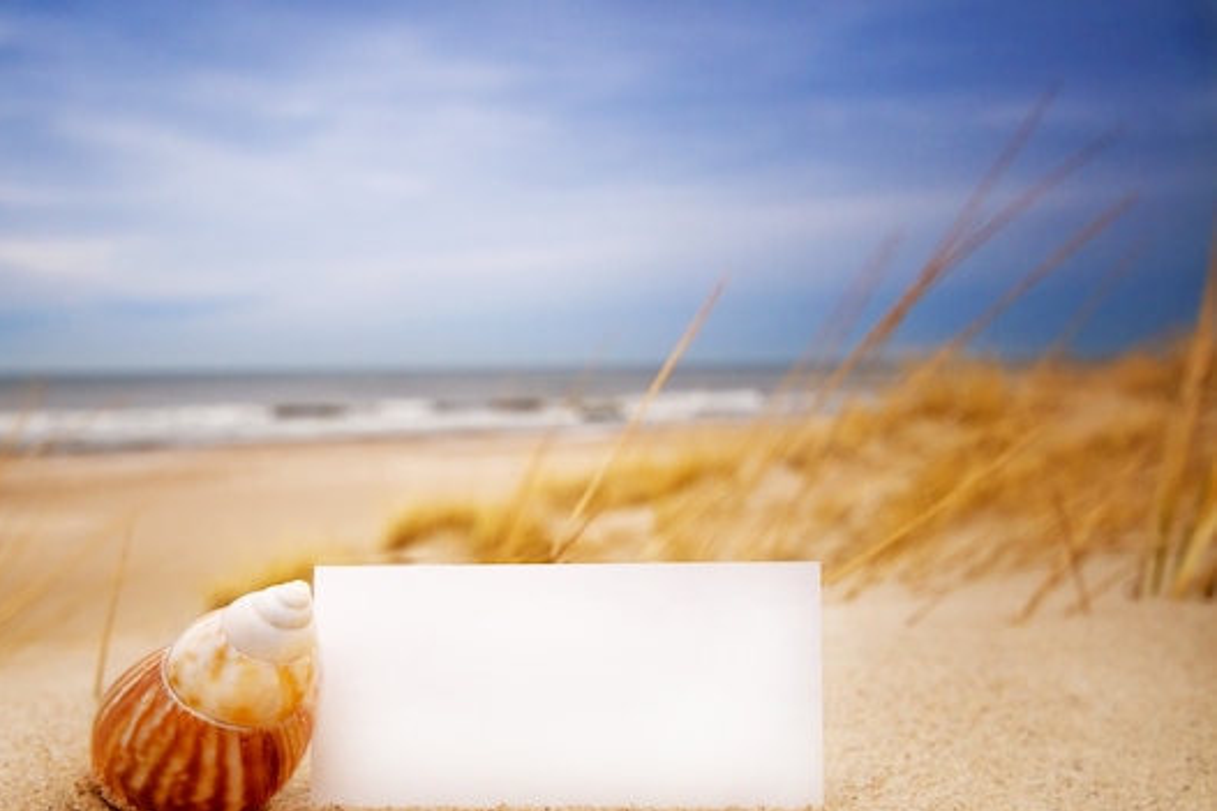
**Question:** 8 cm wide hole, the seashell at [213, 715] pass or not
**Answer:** Yes.

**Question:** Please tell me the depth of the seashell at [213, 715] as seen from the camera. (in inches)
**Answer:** Approximately 11.1 in.

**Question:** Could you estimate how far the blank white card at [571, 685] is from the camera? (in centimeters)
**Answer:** That's 29.8 cm.

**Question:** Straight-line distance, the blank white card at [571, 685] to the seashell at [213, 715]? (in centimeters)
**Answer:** Estimated: 6.5 cm.

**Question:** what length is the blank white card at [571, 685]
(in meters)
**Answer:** Roughly 0.092 m at its longest.

